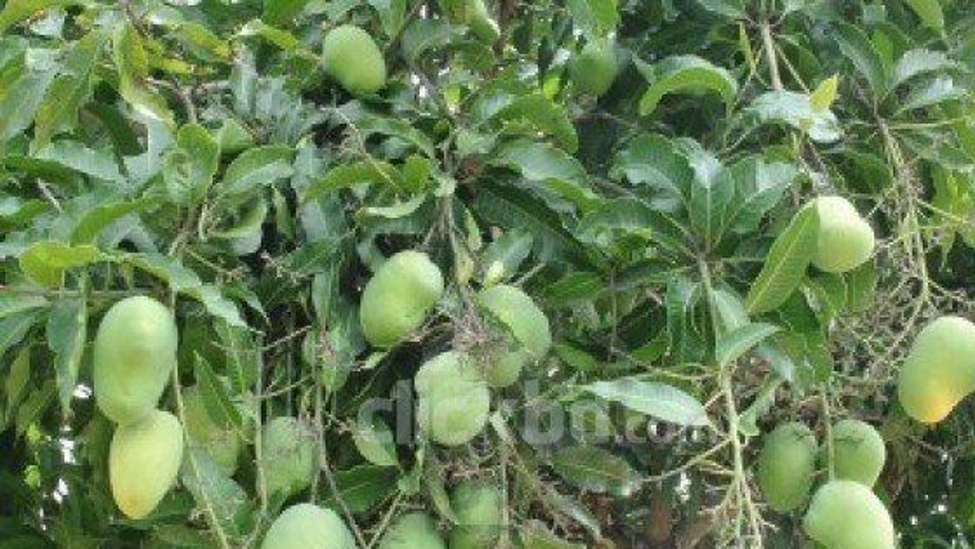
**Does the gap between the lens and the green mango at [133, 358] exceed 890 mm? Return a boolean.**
True

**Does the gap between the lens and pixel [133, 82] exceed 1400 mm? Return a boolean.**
True

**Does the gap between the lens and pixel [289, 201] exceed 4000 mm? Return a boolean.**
False

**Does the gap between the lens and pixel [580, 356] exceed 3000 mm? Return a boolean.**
False

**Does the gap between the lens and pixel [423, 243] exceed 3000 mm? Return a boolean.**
False

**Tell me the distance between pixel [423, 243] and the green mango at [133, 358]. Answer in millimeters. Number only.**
333

